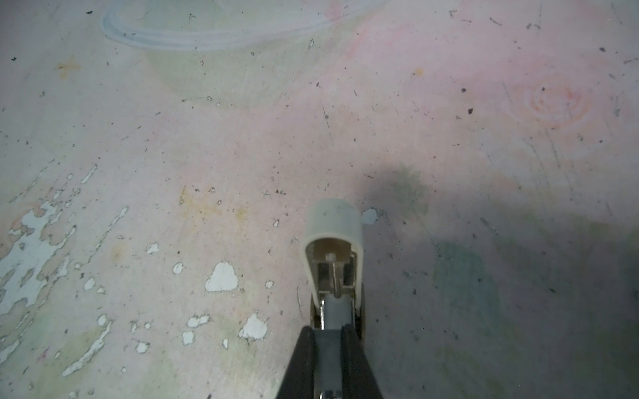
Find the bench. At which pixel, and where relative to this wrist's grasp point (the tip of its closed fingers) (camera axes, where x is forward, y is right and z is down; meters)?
(172, 138), offset (0.076, -0.114, -0.100)

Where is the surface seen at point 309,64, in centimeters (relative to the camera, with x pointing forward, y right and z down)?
(17.3, -1.2, -10.4)

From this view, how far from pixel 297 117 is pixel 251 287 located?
4.46 inches

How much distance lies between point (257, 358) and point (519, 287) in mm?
155

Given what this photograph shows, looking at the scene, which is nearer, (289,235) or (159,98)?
(289,235)

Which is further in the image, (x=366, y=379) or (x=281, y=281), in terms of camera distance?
(x=281, y=281)

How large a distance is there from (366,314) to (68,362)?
191mm

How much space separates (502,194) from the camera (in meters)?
0.14

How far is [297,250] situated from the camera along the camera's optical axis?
14.3cm

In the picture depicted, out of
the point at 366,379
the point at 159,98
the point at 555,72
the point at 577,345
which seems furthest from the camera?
the point at 159,98

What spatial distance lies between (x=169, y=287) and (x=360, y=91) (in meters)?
0.18

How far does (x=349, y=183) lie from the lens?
0.15 m

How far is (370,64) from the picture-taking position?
0.549 ft

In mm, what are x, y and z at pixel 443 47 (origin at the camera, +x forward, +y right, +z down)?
(164, 86, -111)

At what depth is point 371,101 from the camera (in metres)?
0.16

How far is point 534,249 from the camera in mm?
130

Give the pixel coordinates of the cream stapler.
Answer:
(333, 227)

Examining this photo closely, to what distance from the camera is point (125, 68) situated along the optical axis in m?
0.19

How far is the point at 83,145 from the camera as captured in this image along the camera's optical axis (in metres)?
0.18
